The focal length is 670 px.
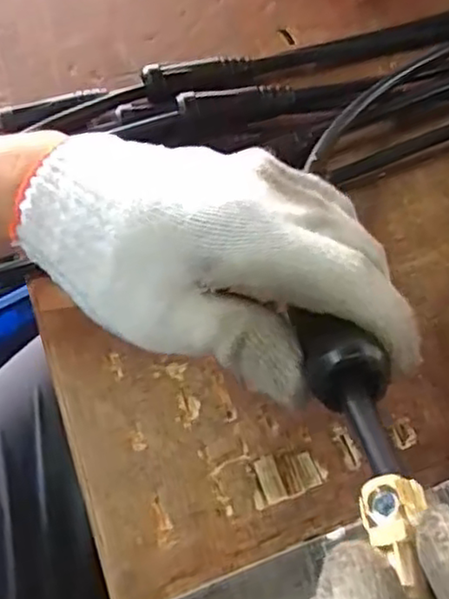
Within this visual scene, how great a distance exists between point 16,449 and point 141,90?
0.262 m

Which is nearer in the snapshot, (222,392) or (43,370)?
(222,392)

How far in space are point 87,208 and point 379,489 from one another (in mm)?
140

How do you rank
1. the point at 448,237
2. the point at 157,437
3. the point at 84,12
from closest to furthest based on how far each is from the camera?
the point at 157,437 → the point at 448,237 → the point at 84,12

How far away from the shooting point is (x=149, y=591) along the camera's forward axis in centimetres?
35.2

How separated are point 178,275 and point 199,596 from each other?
174mm

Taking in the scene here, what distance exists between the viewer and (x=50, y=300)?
42.7cm

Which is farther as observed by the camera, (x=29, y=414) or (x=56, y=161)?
(x=29, y=414)

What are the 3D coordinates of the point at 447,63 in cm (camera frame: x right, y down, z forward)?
(16.4, -17.3, 46.9)

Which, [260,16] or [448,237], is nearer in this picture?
[448,237]

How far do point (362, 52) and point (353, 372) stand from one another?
0.345 meters

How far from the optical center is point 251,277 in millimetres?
234

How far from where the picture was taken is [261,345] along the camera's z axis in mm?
246

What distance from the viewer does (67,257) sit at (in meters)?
0.255

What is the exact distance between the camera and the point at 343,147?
0.457 meters

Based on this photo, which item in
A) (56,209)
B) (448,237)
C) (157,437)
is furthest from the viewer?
(448,237)

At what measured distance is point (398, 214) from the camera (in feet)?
1.407

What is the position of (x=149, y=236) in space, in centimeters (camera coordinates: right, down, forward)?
(-2.6, -2.3, 23.8)

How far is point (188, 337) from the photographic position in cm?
24.7

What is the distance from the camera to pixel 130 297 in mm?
246

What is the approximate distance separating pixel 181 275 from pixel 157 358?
0.545 ft

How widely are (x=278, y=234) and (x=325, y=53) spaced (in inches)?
12.25

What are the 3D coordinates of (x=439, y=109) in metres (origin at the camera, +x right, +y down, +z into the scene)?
(0.153, -0.135, 0.456)
